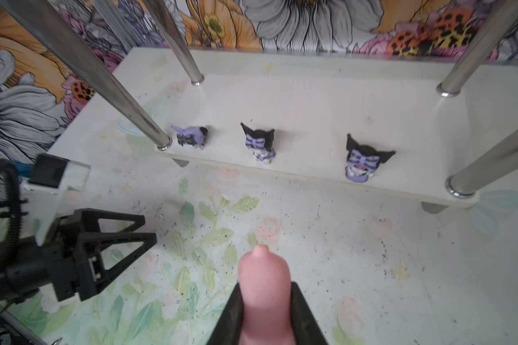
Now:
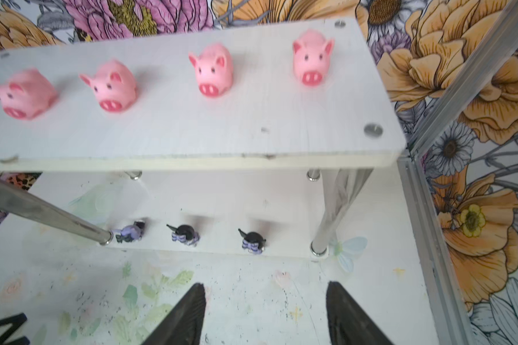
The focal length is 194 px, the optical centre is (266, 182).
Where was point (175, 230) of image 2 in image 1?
[251, 133]
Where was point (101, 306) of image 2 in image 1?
[156, 218]
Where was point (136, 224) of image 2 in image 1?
[199, 127]
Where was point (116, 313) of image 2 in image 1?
[171, 228]
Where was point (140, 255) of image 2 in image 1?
[199, 173]
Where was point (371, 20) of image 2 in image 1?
out of view
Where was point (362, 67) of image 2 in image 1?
out of view
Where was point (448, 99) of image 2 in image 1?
out of view
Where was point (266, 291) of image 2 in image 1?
[355, 236]
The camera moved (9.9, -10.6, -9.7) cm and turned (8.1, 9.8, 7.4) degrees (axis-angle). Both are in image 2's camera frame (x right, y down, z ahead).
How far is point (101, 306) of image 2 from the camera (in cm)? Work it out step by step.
Same point in image 1: (156, 218)
Lens distortion: small, but non-square pixels can throw off triangulation
Depth by eye ≈ 42.3 cm
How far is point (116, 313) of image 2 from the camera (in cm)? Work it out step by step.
Same point in image 1: (171, 228)
Lens distortion: small, but non-square pixels can throw off triangulation
Depth by eye ≈ 41.4 cm
